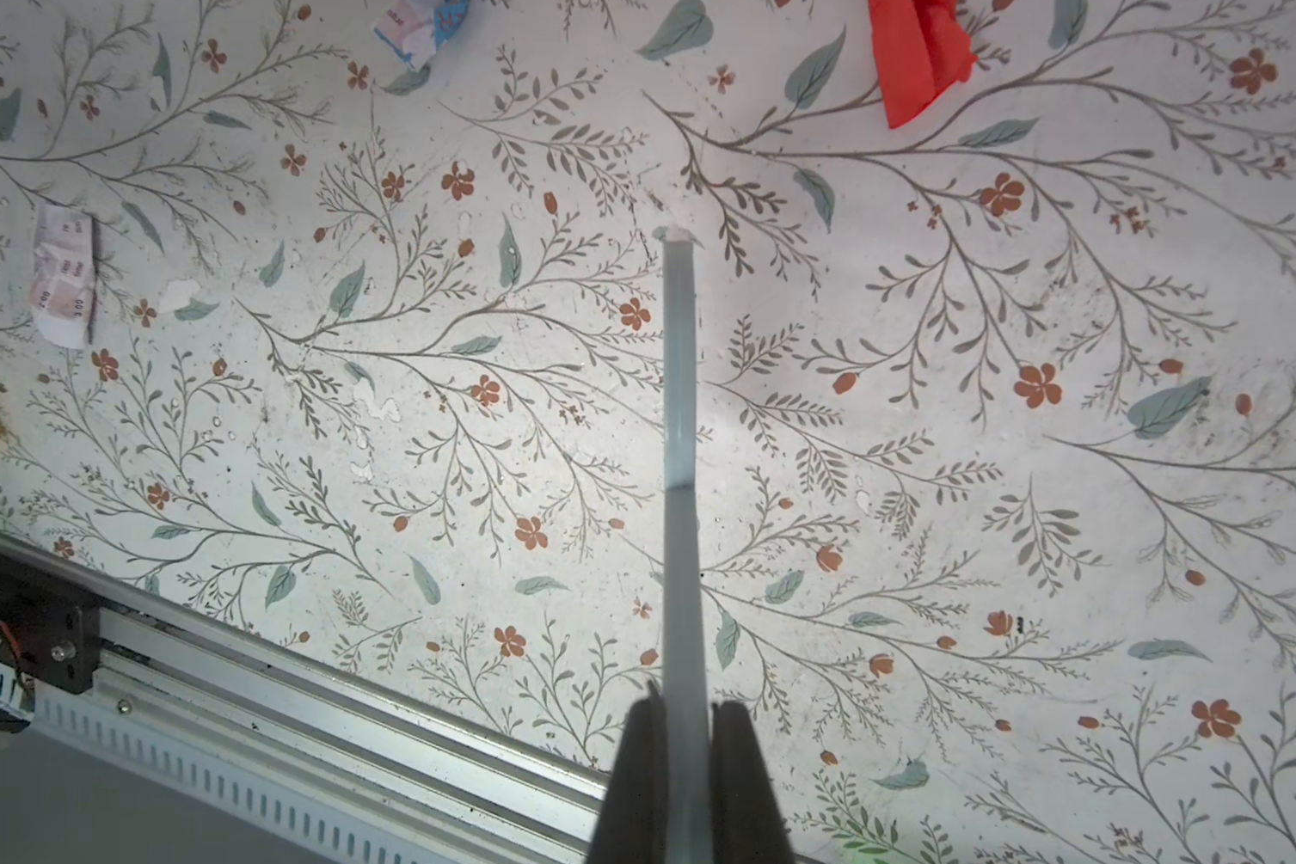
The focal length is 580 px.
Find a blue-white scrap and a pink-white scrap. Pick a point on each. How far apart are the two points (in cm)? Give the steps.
Blue-white scrap: at (428, 3), depth ~ 25.8 cm
Pink-white scrap: at (63, 273), depth ~ 32.3 cm
Offset across the image ~ 25.4 cm
Depth offset = 32.3 - 25.8 = 6.5 cm
Straight-line distance = sqrt(offset across the image**2 + depth offset**2) = sqrt(25.4**2 + 6.5**2) = 26.2 cm
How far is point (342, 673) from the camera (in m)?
0.35
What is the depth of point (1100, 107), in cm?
22.4
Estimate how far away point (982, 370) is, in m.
0.25
